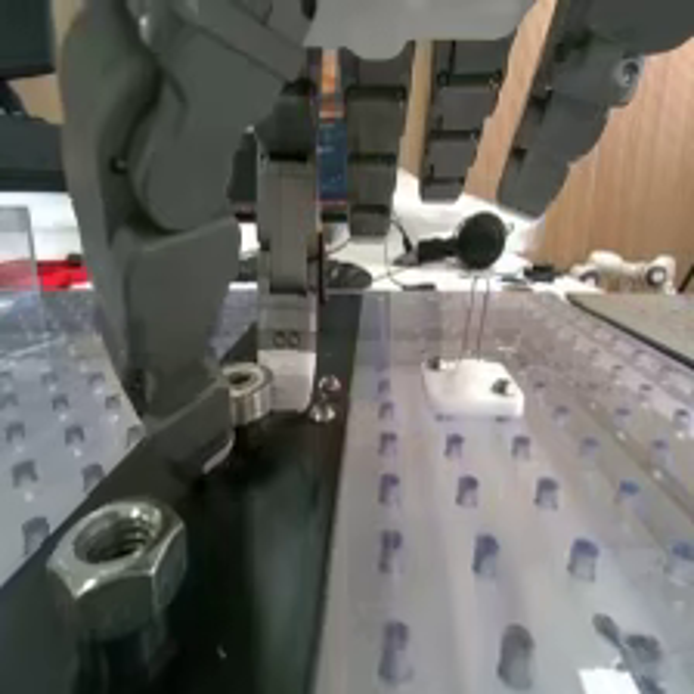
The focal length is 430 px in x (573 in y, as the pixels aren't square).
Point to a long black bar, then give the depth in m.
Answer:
(264, 543), 0.101 m

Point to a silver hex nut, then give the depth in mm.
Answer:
(116,568), 67 mm

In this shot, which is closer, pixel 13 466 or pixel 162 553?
pixel 162 553

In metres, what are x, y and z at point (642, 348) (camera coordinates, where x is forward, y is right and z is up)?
(0.256, 0.177, -0.001)

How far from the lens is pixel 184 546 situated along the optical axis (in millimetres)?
78

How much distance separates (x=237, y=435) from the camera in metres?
0.137

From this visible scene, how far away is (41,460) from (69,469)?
1.4cm

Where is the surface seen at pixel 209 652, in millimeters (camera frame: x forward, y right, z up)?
(77, -26, -42)

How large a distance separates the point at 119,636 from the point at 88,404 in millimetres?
146

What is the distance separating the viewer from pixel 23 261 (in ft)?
1.233

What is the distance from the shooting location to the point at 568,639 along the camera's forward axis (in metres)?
0.088

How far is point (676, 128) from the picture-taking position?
2.419 metres

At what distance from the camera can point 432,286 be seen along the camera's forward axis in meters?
0.781

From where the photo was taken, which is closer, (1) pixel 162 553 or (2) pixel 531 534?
(1) pixel 162 553

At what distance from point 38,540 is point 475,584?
0.116 metres

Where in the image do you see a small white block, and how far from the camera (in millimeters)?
(463,395), 179 millimeters

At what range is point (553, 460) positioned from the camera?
149mm

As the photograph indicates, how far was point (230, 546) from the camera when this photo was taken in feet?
0.328

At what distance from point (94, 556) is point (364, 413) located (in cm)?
11.8
